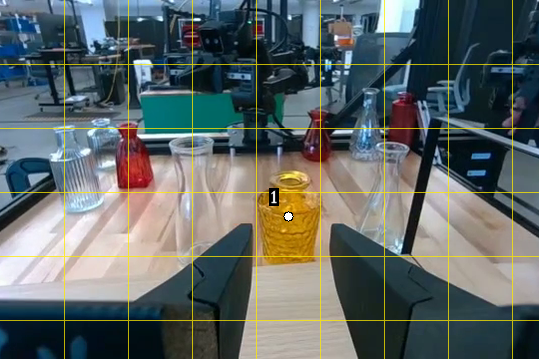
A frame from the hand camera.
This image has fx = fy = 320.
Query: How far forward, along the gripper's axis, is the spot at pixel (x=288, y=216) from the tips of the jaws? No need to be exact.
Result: 8 inches
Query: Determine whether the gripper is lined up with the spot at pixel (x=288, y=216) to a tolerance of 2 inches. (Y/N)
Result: N
